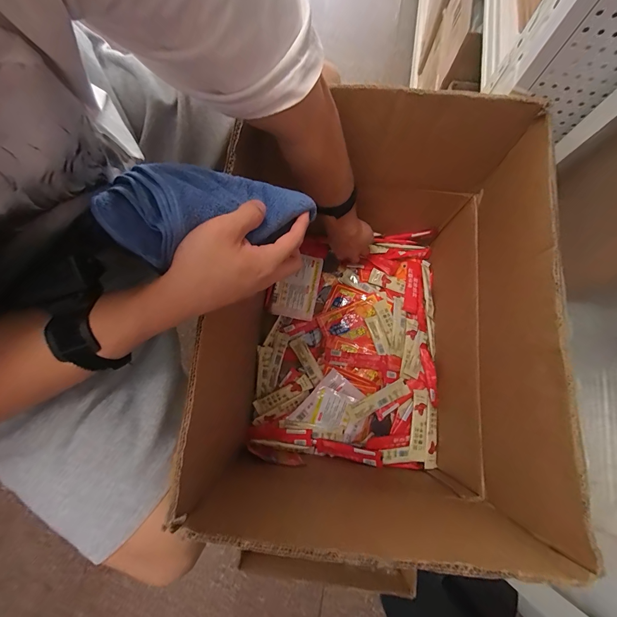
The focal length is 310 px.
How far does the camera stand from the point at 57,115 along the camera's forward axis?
21.3cm

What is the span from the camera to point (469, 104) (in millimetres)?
404

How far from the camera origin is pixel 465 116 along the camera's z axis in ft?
1.38

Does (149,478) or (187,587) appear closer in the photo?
(149,478)

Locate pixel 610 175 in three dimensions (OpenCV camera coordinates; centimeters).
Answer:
(50.1, -22.0, 52.2)

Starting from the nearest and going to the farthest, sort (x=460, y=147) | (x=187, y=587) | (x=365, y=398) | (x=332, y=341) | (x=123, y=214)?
1. (x=123, y=214)
2. (x=460, y=147)
3. (x=365, y=398)
4. (x=332, y=341)
5. (x=187, y=587)

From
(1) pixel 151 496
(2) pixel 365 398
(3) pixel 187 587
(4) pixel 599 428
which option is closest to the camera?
(1) pixel 151 496

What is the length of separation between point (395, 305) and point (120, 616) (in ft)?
3.43

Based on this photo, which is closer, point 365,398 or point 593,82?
point 593,82

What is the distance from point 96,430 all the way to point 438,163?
0.60 m

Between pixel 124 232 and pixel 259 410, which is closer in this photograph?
pixel 124 232

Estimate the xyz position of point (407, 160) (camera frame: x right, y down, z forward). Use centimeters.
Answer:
(16.2, -24.3, 51.8)

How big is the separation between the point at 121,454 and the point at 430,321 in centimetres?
60.6

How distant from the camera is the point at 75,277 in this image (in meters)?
0.26

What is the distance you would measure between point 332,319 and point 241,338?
209 millimetres

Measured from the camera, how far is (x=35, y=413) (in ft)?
1.04

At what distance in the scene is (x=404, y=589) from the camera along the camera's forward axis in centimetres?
63.3

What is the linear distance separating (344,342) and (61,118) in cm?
59.3

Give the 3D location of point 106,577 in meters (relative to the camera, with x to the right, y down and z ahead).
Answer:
(-0.505, 0.670, 0.786)

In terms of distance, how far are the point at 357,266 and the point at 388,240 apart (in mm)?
99

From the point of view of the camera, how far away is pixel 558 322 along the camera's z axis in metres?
0.33

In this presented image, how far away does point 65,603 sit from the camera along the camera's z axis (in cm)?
80.8

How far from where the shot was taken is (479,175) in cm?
53.6
